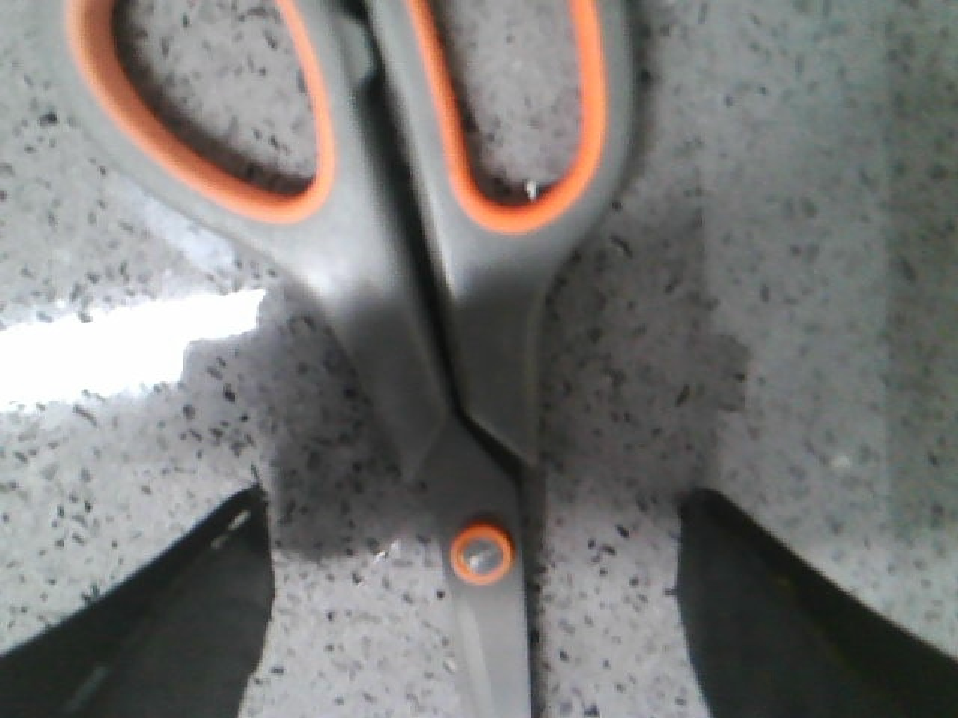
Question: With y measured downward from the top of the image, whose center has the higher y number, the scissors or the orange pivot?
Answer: The orange pivot.

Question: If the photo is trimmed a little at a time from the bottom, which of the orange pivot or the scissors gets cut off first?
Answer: The orange pivot.

